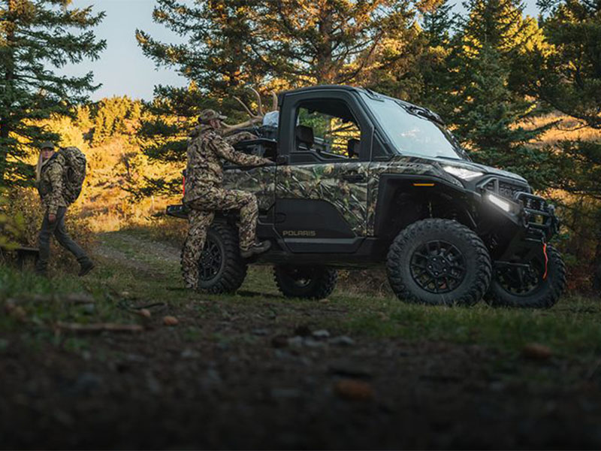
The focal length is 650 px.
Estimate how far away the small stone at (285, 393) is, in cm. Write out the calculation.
Opposite edges: (270, 393), (300, 393)
Physical span ~ 12.5 cm
Apparent span = 300 - 270 = 30 px
Distance = focal length * physical span / apparent span = 650 * 12.5 / 30 = 270.8 cm
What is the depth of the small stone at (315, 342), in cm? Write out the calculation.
Opposite edges: (303, 341), (324, 344)
Physical span ~ 13.4 cm
Apparent span = sqrt((324 - 303)**2 + (344 - 341)**2) = 21 px
Distance = focal length * physical span / apparent span = 650 * 13.4 / 21 = 414.8 cm
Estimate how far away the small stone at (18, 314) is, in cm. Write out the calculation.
Opposite edges: (11, 307), (26, 320)
Physical span ~ 12.0 cm
Apparent span = sqrt((26 - 11)**2 + (320 - 307)**2) = 20 px
Distance = focal length * physical span / apparent span = 650 * 12.0 / 20 = 390.0 cm
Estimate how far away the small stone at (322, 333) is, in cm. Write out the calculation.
Opposite edges: (312, 333), (330, 333)
Physical span ~ 12.6 cm
Apparent span = 330 - 312 = 18 px
Distance = focal length * physical span / apparent span = 650 * 12.6 / 18 = 455.0 cm
